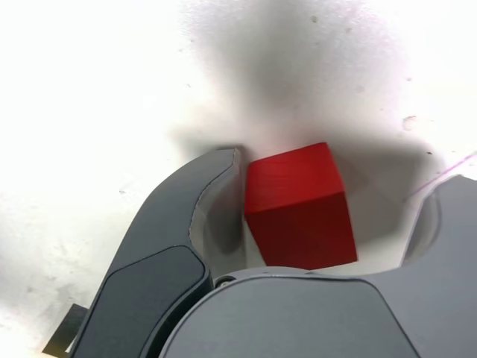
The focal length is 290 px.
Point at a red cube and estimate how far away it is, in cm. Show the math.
Position in the image: (299, 206)
Endpoints: (245, 220), (346, 200)
Span in pixels = √((346 − 245)² + (220 − 200)²) = 103 px
Real span ≈ 3.8 cm
Depth = focal length × real span / span in pixels = 290 × 3.8 / 103 = 10.7 cm
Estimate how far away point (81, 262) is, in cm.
20.3
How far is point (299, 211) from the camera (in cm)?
11.1
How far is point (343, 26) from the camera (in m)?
0.112
